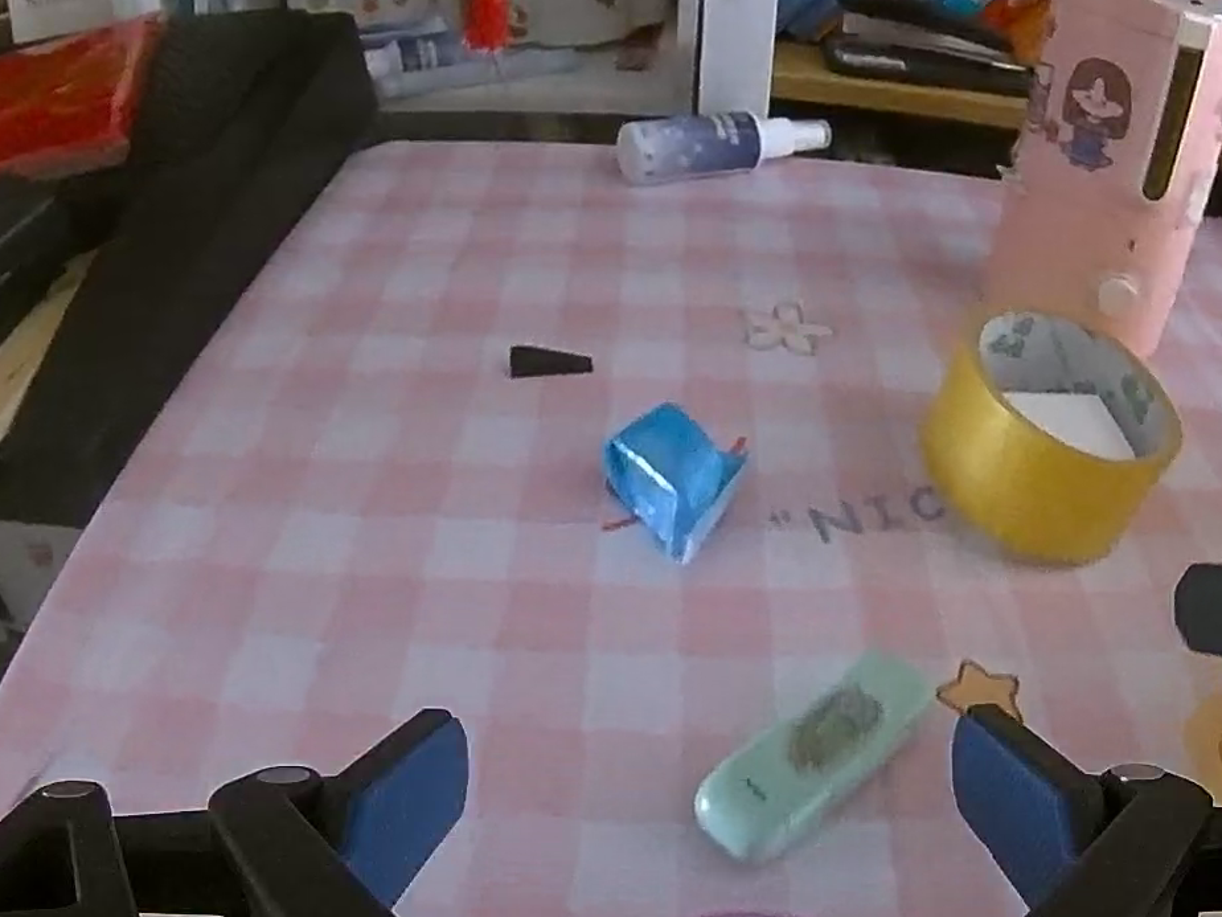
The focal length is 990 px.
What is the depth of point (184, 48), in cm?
47.7
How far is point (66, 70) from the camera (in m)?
0.451
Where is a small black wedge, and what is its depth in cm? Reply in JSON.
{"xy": [553, 364], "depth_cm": 37.2}
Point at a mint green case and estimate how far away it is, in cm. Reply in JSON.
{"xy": [814, 754], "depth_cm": 23.4}
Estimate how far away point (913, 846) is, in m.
0.236
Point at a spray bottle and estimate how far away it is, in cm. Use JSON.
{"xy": [718, 146], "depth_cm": 49.4}
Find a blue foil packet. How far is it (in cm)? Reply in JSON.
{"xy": [672, 480], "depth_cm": 30.3}
